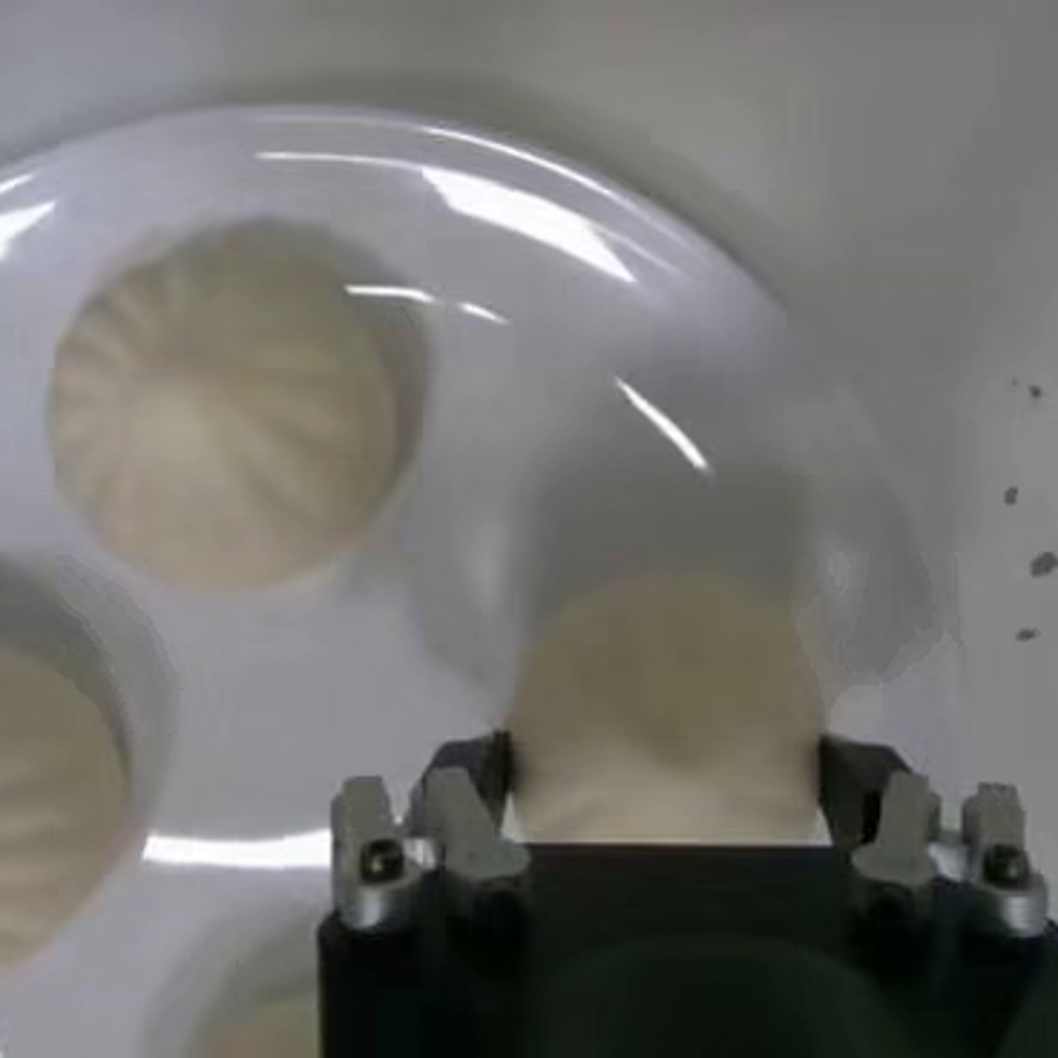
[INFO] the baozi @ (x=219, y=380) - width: 7.7 centimeters
